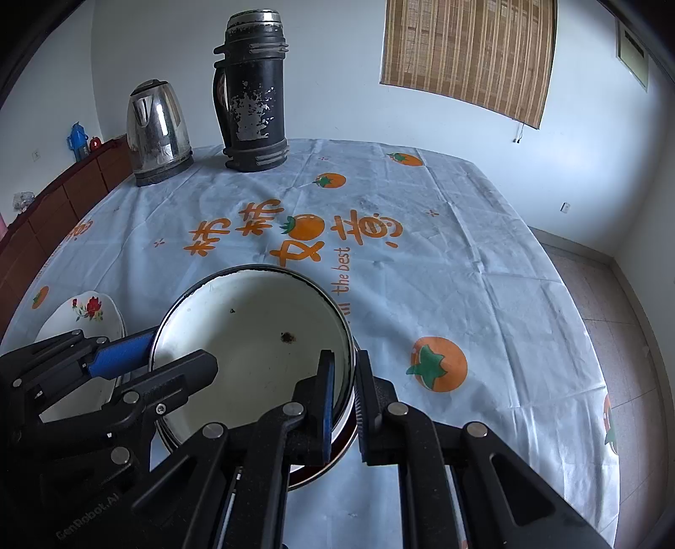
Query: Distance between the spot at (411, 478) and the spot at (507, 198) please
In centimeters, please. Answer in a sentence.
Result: The actual distance between the spot at (411, 478) and the spot at (507, 198) is close to 217.1 centimeters.
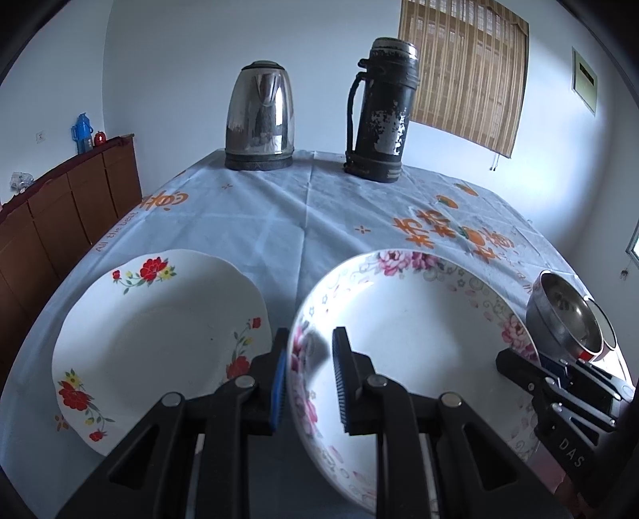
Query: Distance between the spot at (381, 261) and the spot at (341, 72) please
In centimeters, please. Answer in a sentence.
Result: The actual distance between the spot at (381, 261) and the spot at (341, 72) is close to 172.4 centimeters.
